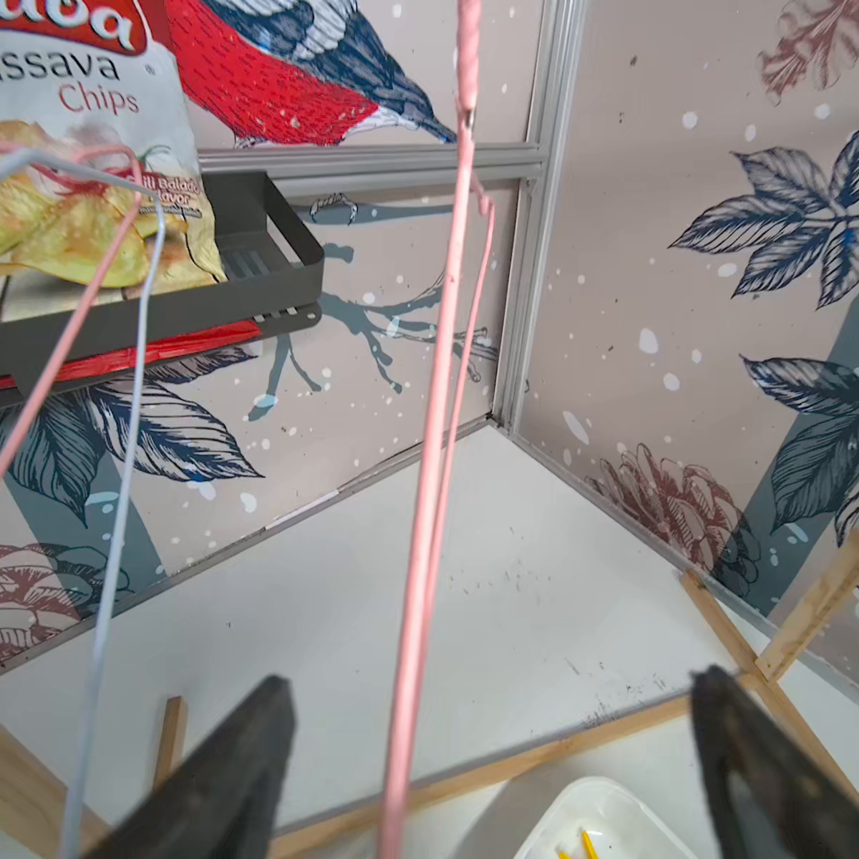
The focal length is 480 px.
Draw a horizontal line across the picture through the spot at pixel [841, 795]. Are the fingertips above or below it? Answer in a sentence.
The fingertips appear above the spot at pixel [841, 795] in the picture.
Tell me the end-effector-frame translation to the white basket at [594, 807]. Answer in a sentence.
In the end effector's own frame, reaching the white basket at [594, 807] takes a move of 9.4 centimetres right, 37.2 centimetres down and 16.4 centimetres forward.
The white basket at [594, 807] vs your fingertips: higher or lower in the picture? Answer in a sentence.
In the picture, the white basket at [594, 807] appears lower than the fingertips.
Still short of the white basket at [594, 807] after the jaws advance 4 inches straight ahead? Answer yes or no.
yes
